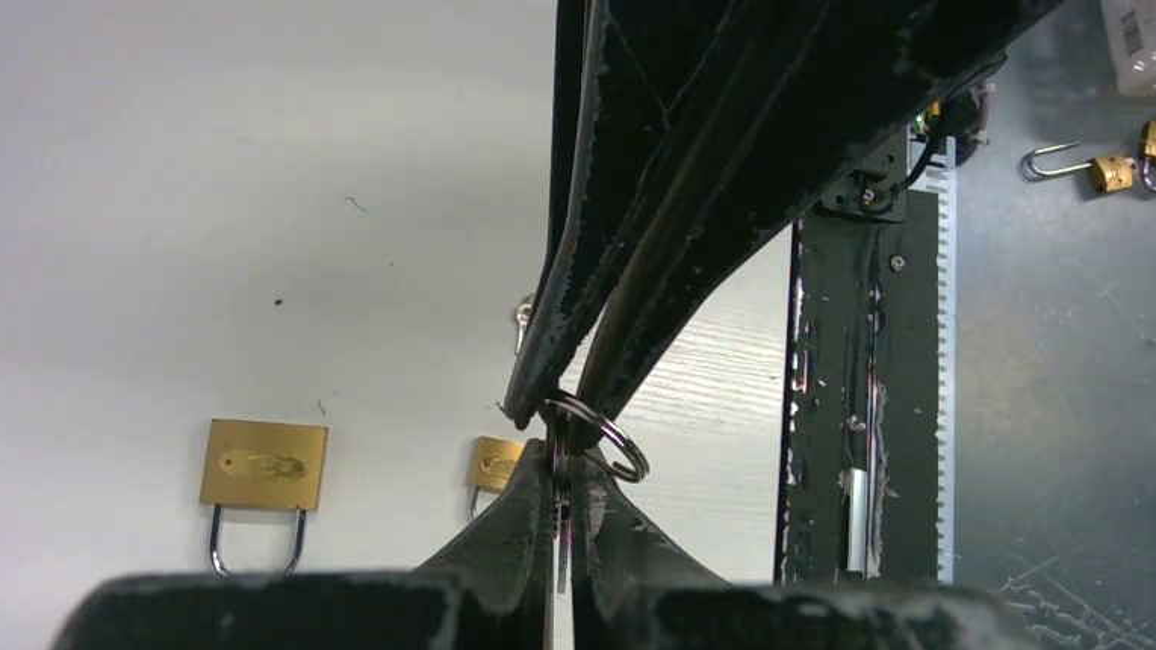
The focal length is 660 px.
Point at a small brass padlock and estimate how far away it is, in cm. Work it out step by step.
Position in the image: (262, 469)
Edges: (200, 494), (317, 505)
Apparent size = sqrt((317 - 200)**2 + (505 - 494)**2) = 118 px
Real size ~ 6.7 cm
Depth = focal length * real size / apparent size = 660 * 6.7 / 118 = 37.5 cm
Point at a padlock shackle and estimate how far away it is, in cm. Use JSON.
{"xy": [212, 537], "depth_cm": 38.8}
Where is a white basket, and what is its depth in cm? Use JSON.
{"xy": [1149, 64], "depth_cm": 51.6}
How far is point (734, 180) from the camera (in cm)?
7.4
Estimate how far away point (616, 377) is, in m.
0.100
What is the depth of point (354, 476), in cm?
40.8
